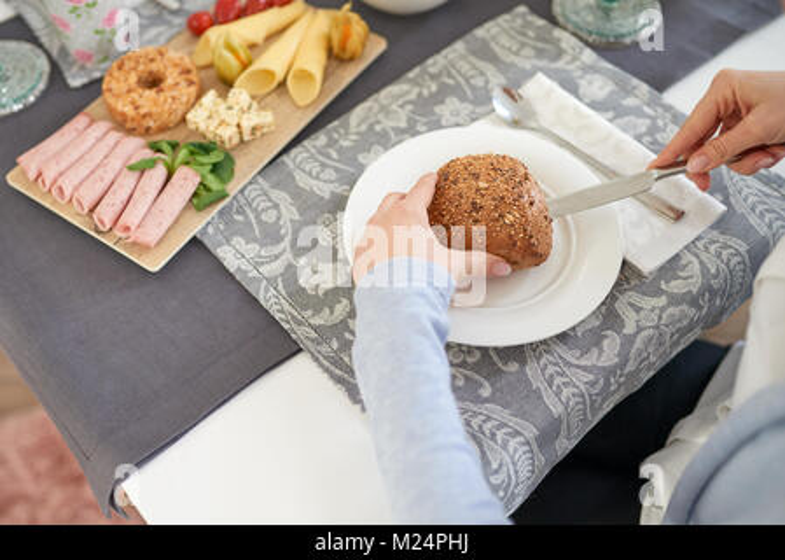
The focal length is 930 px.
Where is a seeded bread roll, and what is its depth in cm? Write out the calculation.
Position in the image: (493, 207)
Edges: (439, 170), (551, 245)
Size in the image = √((551 − 439)² + (245 − 170)²) = 135 px
True size ≈ 11.0 cm
Depth = focal length × true size / size in the image = 930 × 11.0 / 135 = 75.8 cm
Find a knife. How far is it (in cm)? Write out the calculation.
Position in the image: (614, 189)
Edges: (548, 209), (740, 156)
Size in the image = √((740 − 548)² + (209 − 156)²) = 199 px
True size ≈ 16.9 cm
Depth = focal length × true size / size in the image = 930 × 16.9 / 199 = 79.0 cm
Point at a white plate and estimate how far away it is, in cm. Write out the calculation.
Position in the image: (525, 287)
Edges: (389, 151), (598, 301)
Size in the image = √((598 − 389)² + (301 − 151)²) = 257 px
True size ≈ 21.9 cm
Depth = focal length × true size / size in the image = 930 × 21.9 / 257 = 79.2 cm
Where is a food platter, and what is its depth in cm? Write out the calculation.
Position in the image: (240, 154)
Edges: (79, 228), (383, 49)
Size in the image = √((383 − 79)² + (228 − 49)²) = 353 px
True size ≈ 34.7 cm
Depth = focal length × true size / size in the image = 930 × 34.7 / 353 = 91.4 cm
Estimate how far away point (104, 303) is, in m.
0.824
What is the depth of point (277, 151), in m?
0.922
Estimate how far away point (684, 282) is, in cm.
81.9
